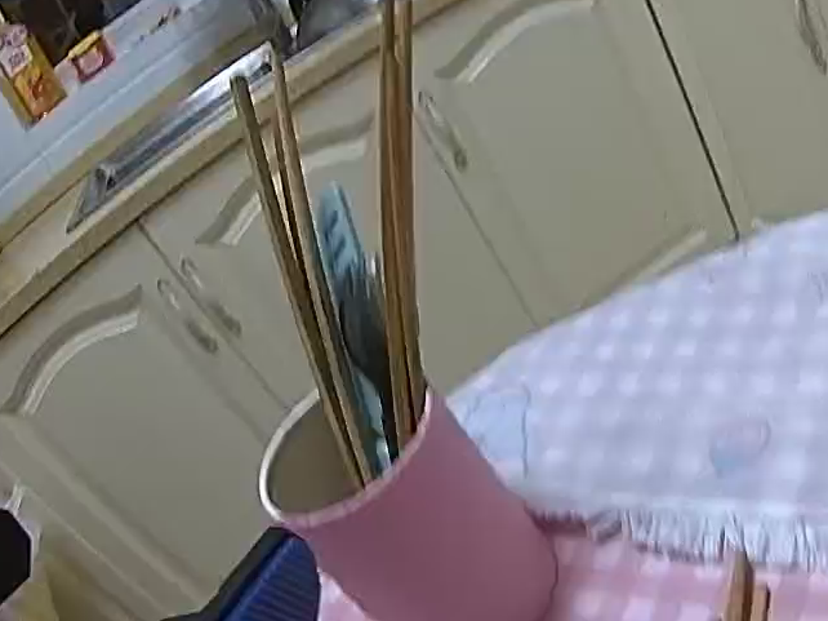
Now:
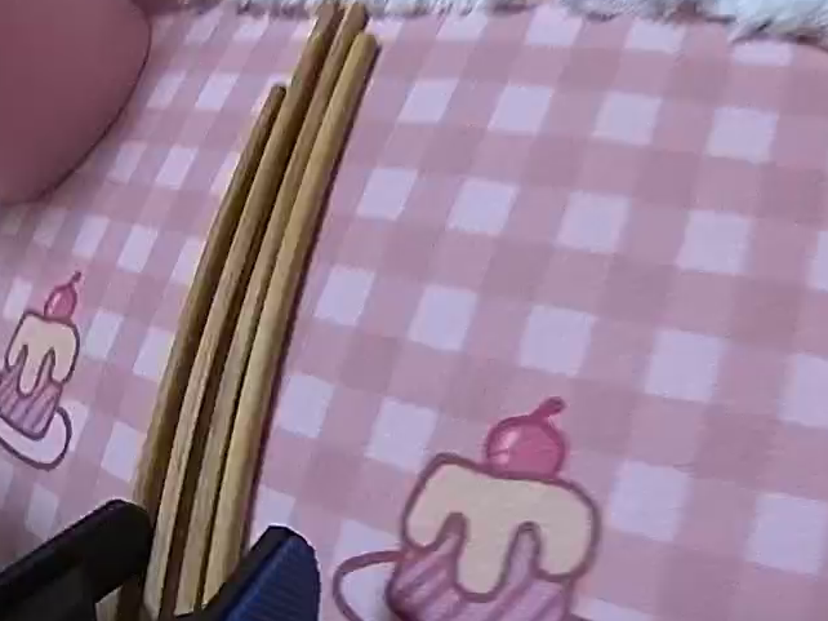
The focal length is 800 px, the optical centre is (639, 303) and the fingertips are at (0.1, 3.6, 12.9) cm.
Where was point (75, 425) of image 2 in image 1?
out of view
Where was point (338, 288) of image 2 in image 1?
out of view
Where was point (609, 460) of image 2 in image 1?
out of view
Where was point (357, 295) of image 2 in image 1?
out of view
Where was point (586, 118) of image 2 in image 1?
out of view
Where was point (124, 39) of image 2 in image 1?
[541, 558]
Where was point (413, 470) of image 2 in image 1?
out of view
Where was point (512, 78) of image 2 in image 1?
out of view
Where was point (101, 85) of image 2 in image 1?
[531, 595]
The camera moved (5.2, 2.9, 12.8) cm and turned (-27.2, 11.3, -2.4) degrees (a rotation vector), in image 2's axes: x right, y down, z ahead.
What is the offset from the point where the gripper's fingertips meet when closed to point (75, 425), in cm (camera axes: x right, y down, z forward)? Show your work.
Same point in image 1: out of view, so can't triangulate
Depth by eye ≈ 16.0 cm
Right of the camera ≈ -14.0 cm
Down from the camera ≈ 3.0 cm
From the fingertips = (right, down, depth) − fingertips = (-14.0, 3.0, 16.0) − (0.1, 3.6, 12.9) = (-14.1, -0.6, 3.1) cm
If I closed now, would that point be between the fingertips? no
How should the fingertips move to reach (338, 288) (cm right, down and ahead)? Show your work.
Same point in image 1: out of view, so can't triangulate
Depth by eye ≈ 15.8 cm
Right of the camera ≈ -6.3 cm
Down from the camera ≈ -0.3 cm
From the fingertips = (right, down, depth) − fingertips = (-6.3, -0.3, 15.8) − (0.1, 3.6, 12.9) = (-6.4, -3.9, 2.9) cm
If I closed now, would that point be between the fingertips? no
